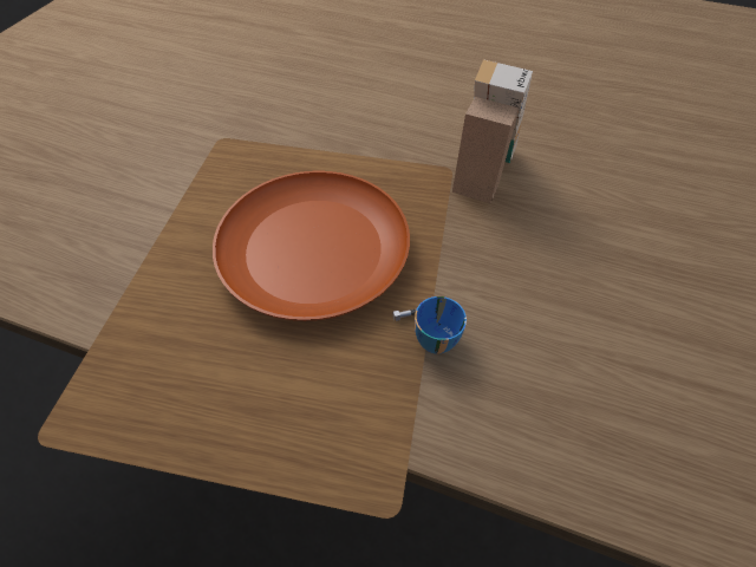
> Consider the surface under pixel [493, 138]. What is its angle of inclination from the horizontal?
around 90°
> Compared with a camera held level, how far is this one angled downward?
around 54°
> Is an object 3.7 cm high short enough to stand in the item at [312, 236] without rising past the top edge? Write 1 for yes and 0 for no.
0
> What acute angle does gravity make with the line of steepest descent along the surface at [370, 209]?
around 69°
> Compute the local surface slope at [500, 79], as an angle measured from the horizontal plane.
around 24°
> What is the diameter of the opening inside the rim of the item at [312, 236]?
around 19.9 cm
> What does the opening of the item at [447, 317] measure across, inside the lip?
around 4.3 cm
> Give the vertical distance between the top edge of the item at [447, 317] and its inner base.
around 3.5 cm
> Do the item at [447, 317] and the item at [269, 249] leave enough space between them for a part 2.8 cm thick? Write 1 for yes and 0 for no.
1
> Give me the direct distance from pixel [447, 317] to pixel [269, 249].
around 20.2 cm
